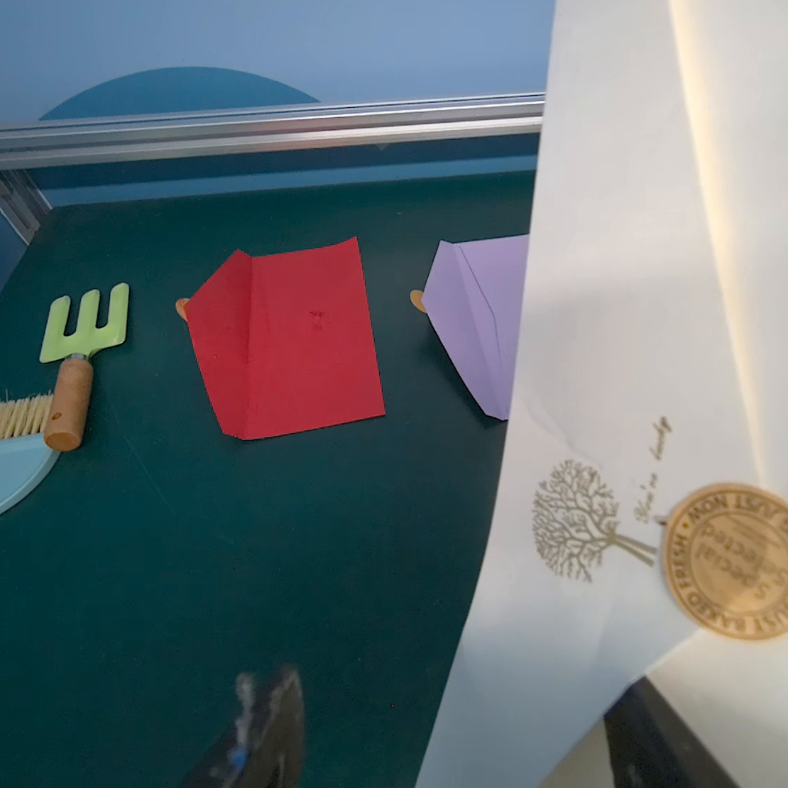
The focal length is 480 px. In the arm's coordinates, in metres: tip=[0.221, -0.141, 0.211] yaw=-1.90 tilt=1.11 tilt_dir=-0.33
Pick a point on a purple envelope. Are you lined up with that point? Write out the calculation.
Purple envelope: pixel (474, 286)
Spot straight below the gripper: (453, 671)
Offset right in the image ≈ 0.021 m
Offset up in the image ≈ 0.339 m
Image right, in the arm's axes = (cos(yaw), sin(yaw)) = (cos(-1.90), sin(-1.90)) = (-0.323, -0.946)
Image up, in the arm's axes = (-sin(yaw), cos(yaw)) = (0.946, -0.323)
Move = offset right × image right + offset up × image up = 0.021 × (-0.323, -0.946) + 0.339 × (0.946, -0.323) = (0.314, -0.129) m
Goal = tip + move = (0.221, -0.141) + (0.314, -0.129) = (0.535, -0.270) m
Distance to move = √(0.314² + (-0.129)²) = 0.339 m
Lined up (within 0.02 m)? 0.339 ≥ 0.02, so no
